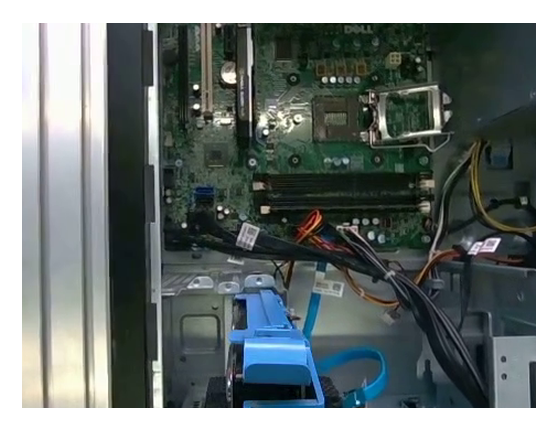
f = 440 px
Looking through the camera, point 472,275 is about 13.5 inches away.
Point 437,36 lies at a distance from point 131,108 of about 12.2 inches.
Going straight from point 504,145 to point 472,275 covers 6.2 inches.
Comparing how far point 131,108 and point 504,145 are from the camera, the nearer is point 131,108.
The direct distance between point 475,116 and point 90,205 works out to 13.4 inches.
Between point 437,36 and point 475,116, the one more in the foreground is point 475,116.
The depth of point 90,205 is 15.7 inches.
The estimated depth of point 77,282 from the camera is 15.5 inches.
